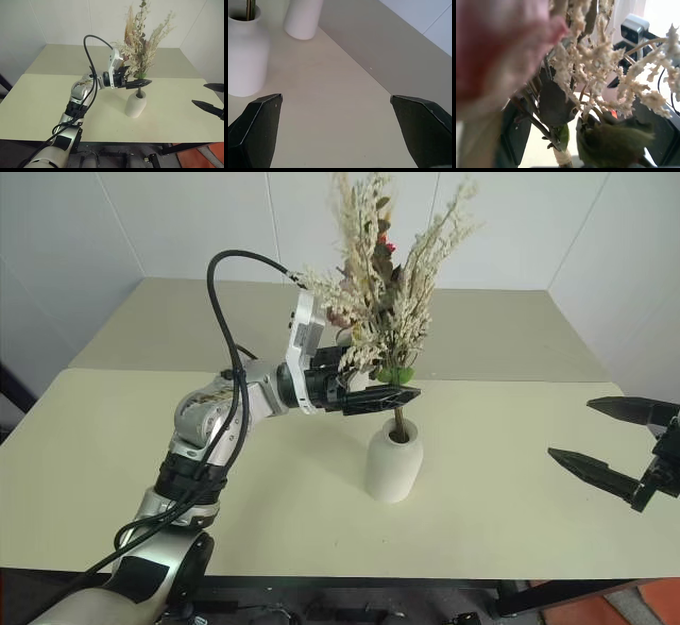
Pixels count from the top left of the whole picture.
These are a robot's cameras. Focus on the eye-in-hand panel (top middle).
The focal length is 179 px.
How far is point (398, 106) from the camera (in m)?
0.095
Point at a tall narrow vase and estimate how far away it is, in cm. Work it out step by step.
Position in the image: (305, 5)
Endpoints: (290, 1), (321, 8)
Apparent span = √((321 - 290)² + (8 - 1)²) = 32 px
Real span ≈ 7.2 cm
Depth = focal length · real span / apparent span = 179 · 7.2 / 32 = 40.3 cm
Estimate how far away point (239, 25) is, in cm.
21.3
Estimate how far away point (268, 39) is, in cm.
25.7
